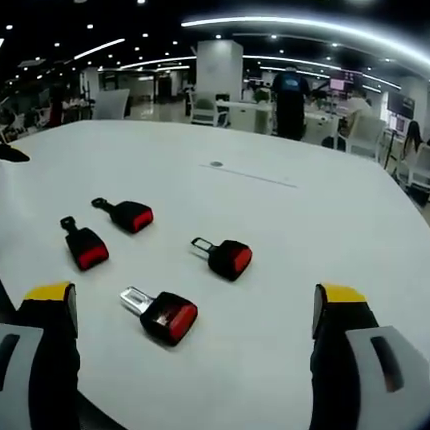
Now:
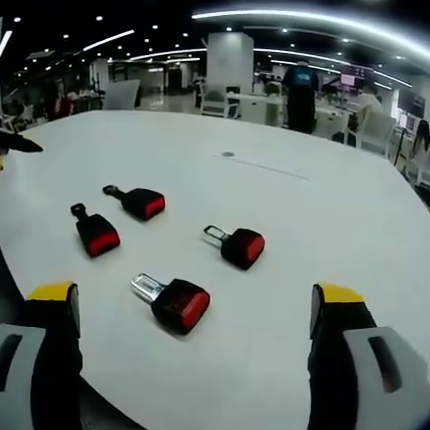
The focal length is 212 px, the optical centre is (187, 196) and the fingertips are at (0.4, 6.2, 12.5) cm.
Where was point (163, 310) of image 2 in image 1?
[152, 322]
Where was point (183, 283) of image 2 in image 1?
[171, 296]
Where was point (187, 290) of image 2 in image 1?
[174, 303]
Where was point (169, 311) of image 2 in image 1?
[157, 323]
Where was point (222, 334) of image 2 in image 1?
[211, 344]
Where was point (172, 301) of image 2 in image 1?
[160, 314]
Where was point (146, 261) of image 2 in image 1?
[135, 274]
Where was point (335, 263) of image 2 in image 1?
[324, 267]
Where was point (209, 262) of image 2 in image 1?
[197, 274]
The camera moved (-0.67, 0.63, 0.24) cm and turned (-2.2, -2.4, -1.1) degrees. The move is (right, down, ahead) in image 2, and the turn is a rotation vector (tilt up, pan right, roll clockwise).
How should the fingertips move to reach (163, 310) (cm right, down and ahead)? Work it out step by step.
Same point in image 1: (152, 322)
Lens distortion: too large to triangulate
Depth by eye ≈ 18.8 cm
Right of the camera ≈ -2.4 cm
Down from the camera ≈ 11.3 cm
From the fingertips = (right, down, depth) - fingertips = (-2.4, 11.3, 18.8) - (0.4, 6.2, 12.5) = (-2.8, 5.1, 6.3) cm
Is that point where the fingertips would close? no
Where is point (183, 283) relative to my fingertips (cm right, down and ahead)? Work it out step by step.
Same point in image 1: (171, 296)
Lens distortion: small
Corrected for the turn = (171, 296) rotated by (2.2, 2.4, 1.1) degrees = (178, 286)
Shift in x = 178 - 183 = -5 px, too small to triangulate
Depth by eye ≈ 21.4 cm
Right of the camera ≈ -0.5 cm
Down from the camera ≈ 9.3 cm
From the fingertips = (right, down, depth) - fingertips = (-0.5, 9.3, 21.4) - (0.4, 6.2, 12.5) = (-0.9, 3.1, 8.9) cm
Is that point where the fingertips would close? no
